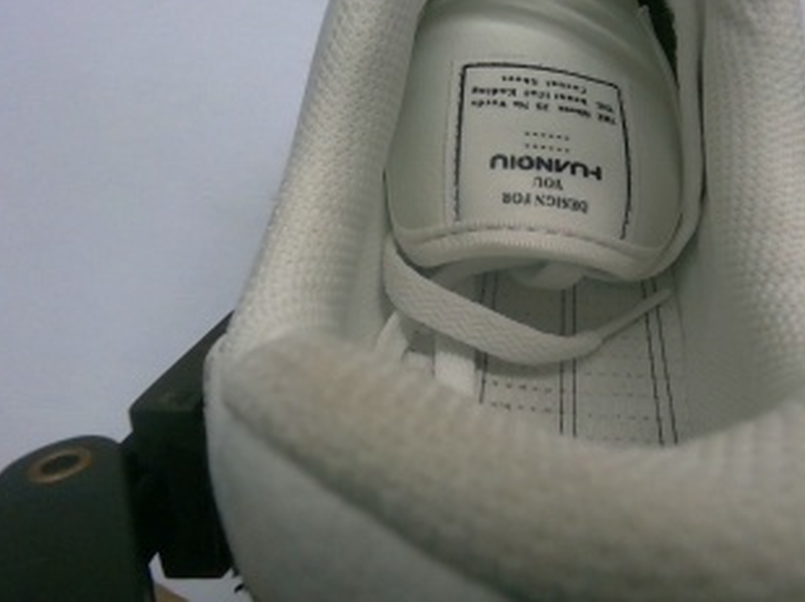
lens-to-insole label located at (540, 170) distance	10 centimetres
the insole label located at (540, 170) width	3 centimetres
camera-to-shoe located at (605, 413) distance	10 centimetres
